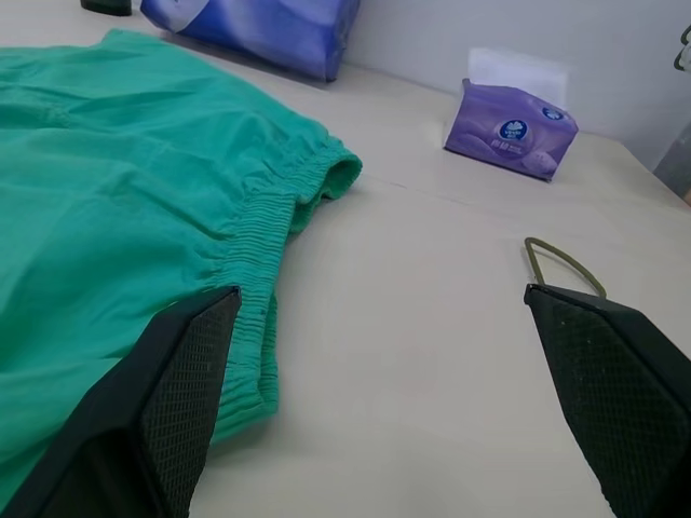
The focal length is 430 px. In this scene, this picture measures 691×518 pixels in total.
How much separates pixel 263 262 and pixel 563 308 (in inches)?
5.33

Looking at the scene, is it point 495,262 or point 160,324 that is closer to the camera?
point 160,324

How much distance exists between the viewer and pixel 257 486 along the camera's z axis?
133 mm

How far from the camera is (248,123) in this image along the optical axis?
0.300m

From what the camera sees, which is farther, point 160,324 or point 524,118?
point 524,118

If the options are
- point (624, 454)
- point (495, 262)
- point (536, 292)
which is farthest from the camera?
point (495, 262)

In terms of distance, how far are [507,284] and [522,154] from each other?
0.255m

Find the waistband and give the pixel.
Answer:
[255,232]

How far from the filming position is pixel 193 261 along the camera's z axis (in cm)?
18.7

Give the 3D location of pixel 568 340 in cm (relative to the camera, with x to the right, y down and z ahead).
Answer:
(4.5, 1.7, 8.5)

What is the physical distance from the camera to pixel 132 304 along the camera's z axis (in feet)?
0.528

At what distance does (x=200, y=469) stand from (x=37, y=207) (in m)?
0.154

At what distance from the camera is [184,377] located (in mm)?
69

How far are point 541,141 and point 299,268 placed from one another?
0.352 metres

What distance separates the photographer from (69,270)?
0.156m

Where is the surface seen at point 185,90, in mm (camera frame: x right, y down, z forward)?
(-123, -133, 337)

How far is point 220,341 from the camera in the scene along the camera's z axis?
0.288 ft

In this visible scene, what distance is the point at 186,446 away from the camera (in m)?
0.070
